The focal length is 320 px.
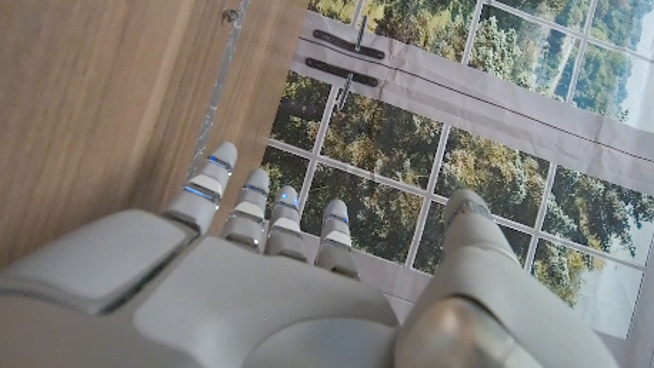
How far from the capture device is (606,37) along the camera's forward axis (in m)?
0.540

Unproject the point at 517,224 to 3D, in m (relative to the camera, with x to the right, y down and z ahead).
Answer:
(0.326, 0.064, 0.528)

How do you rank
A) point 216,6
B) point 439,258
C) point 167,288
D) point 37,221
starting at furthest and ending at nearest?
1. point 439,258
2. point 216,6
3. point 37,221
4. point 167,288

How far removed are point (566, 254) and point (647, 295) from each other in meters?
0.156

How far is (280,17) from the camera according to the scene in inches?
15.20

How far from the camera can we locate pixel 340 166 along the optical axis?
0.528 m

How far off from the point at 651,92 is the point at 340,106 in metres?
0.553

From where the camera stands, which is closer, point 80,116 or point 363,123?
point 80,116

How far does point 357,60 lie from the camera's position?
0.533 m

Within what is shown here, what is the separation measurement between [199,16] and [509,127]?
1.680 ft

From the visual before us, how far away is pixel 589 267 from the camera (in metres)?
0.526

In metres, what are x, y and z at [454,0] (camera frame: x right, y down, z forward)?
(0.223, -0.295, 0.540)

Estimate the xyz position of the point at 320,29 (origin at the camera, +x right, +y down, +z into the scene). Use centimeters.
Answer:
(-1.0, -24.3, 53.7)

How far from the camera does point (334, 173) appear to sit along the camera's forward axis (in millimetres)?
528

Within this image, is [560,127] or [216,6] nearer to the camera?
[216,6]

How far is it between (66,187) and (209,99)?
13.2 cm

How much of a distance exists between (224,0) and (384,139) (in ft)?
1.134

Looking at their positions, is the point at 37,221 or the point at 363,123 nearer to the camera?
the point at 37,221

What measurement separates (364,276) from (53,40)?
47.5 centimetres

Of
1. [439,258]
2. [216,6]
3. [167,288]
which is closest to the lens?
[167,288]

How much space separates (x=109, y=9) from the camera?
134 mm

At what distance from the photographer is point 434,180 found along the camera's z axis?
0.525 metres

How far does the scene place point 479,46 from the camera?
0.535 m
